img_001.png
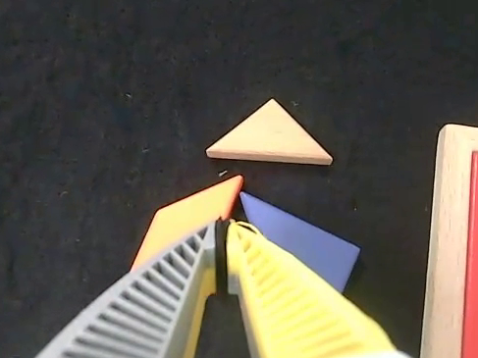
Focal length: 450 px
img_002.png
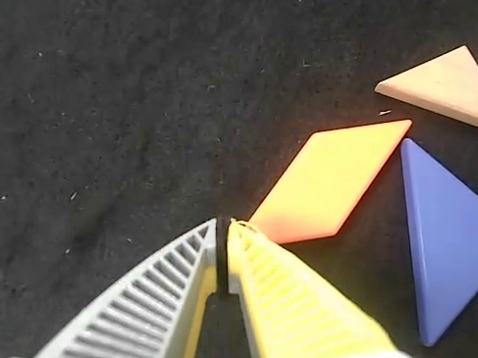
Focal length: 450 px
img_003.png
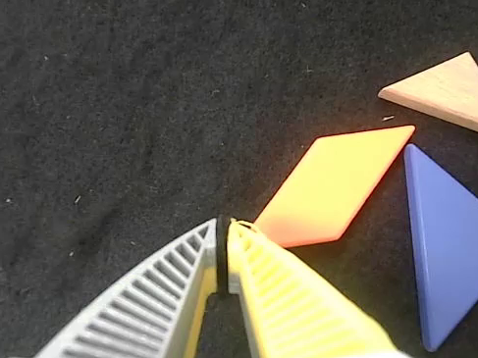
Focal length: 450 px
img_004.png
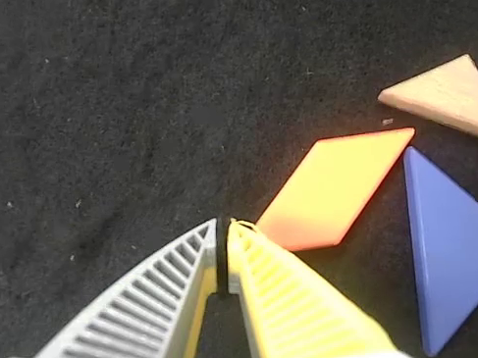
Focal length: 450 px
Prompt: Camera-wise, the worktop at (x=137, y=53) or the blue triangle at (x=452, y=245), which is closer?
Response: The blue triangle.

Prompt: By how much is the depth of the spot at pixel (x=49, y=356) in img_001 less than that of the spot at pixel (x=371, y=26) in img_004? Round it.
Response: 0.09 metres.

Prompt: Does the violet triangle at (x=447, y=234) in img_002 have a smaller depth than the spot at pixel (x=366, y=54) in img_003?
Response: Yes.

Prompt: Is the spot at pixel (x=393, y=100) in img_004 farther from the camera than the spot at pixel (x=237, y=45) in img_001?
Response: No.

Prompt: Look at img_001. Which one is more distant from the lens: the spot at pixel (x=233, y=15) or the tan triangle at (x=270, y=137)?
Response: The spot at pixel (x=233, y=15).

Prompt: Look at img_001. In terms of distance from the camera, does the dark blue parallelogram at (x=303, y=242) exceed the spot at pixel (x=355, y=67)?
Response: No.

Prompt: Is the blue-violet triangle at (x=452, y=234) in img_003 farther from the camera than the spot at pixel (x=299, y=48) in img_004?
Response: No.

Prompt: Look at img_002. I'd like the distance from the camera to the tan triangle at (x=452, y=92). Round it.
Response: About 0.15 metres.

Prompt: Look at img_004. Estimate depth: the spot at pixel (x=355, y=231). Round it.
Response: About 0.15 metres.

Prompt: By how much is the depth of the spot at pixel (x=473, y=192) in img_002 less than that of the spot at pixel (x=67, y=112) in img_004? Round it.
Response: 0.02 metres.

